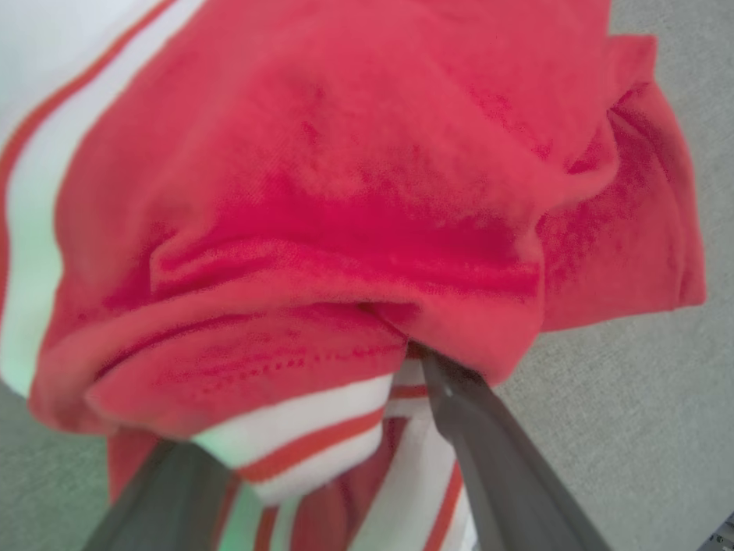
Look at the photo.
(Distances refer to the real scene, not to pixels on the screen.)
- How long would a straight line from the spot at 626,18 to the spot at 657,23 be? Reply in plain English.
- The real-world distance between the spot at 626,18 and the spot at 657,23 is approximately 1.9 cm.
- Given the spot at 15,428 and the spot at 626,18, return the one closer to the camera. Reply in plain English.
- Looking at the spot at 15,428 and the spot at 626,18, the camera sits closer to the spot at 15,428.
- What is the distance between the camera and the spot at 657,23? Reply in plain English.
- Along the camera's viewing axis, the spot at 657,23 is 16.6 cm out.
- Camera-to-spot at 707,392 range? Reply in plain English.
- The distance between the lens and the spot at 707,392 is 16.9 cm.
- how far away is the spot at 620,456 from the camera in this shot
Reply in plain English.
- By my estimate, the spot at 620,456 is 15.5 cm from the camera.
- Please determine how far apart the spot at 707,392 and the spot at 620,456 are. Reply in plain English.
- The real-world distance between the spot at 707,392 and the spot at 620,456 is approximately 5.4 cm.
